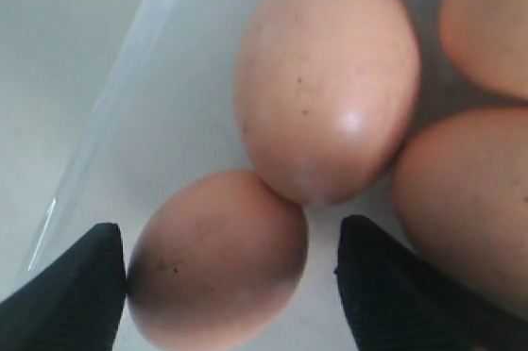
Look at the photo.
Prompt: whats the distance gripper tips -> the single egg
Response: The separation between the fingertips and the single egg measures 19 mm.

